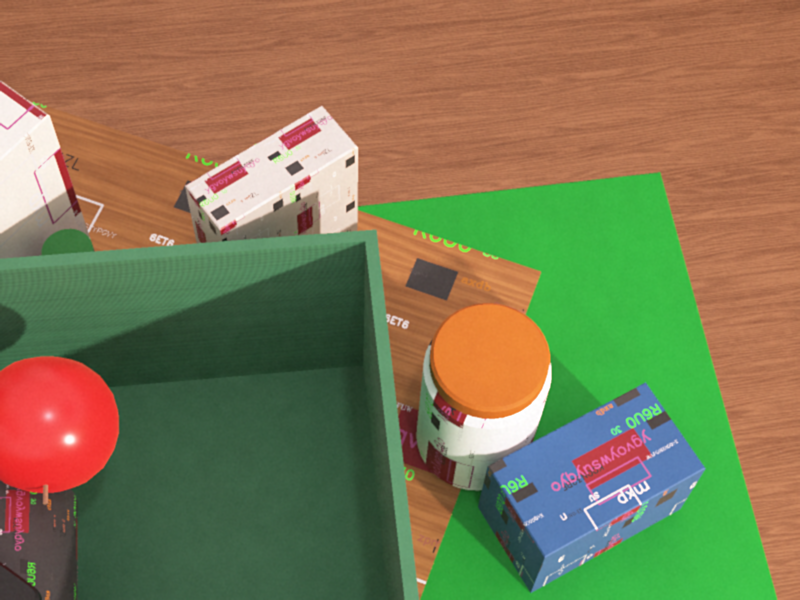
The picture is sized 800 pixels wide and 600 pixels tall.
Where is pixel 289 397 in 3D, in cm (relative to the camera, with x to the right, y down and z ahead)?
(-7.3, 6.4, 93.0)

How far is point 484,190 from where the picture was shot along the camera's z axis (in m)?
2.10

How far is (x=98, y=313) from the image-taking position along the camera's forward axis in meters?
0.84

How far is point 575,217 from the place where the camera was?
100.4 cm

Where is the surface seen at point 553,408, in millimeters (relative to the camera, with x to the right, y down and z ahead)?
(102, 72, 936)

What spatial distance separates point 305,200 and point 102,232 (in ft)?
0.72

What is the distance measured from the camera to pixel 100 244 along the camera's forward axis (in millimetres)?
982

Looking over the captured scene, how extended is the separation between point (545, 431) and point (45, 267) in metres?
0.34

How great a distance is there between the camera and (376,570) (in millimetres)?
878

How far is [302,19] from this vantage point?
2241 mm

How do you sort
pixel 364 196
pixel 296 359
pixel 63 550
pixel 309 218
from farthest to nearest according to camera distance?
1. pixel 364 196
2. pixel 296 359
3. pixel 309 218
4. pixel 63 550

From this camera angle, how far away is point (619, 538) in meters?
0.88

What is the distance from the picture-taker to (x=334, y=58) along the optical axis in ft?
7.24

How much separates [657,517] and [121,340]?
35.2cm

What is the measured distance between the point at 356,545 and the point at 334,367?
123mm

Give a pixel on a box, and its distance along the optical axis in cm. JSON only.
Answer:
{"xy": [588, 486], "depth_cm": 83.2}

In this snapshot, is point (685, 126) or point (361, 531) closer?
point (361, 531)

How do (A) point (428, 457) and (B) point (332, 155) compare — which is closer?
(B) point (332, 155)
